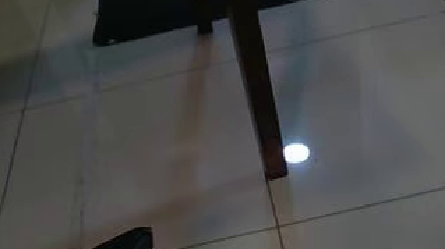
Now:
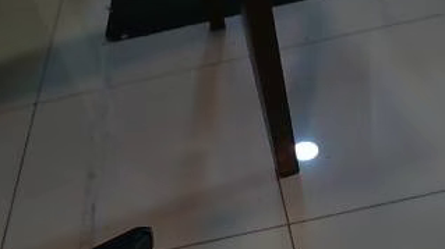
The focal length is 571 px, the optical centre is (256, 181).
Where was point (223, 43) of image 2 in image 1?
[211, 47]
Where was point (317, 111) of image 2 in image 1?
[306, 114]
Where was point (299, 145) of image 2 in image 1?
[288, 147]
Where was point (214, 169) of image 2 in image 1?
[203, 172]
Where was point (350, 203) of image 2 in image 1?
[340, 205]
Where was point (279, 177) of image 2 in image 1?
[268, 179]
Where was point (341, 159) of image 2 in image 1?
[330, 161]
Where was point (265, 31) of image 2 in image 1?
[252, 34]
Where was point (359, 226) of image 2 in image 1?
[348, 227]
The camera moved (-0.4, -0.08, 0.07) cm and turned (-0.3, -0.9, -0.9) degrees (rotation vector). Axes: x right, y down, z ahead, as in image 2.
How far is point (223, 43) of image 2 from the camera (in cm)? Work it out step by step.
Same point in image 1: (211, 47)
Lens distortion: small
With the camera's turn undone = (211, 47) rotated by (0.3, 0.9, 0.9) degrees = (222, 43)
Shift in x = 222 - 223 = -1 px, too small to triangulate
Estimated depth ≈ 142.7 cm
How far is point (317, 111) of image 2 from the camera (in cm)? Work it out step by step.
Same point in image 1: (306, 114)
Lens distortion: small
With the camera's turn undone = (306, 114) rotated by (0.3, 0.9, 0.9) degrees = (316, 112)
Shift in x = 316 - 317 = -1 px, too small to triangulate
Estimated depth ≈ 119.7 cm
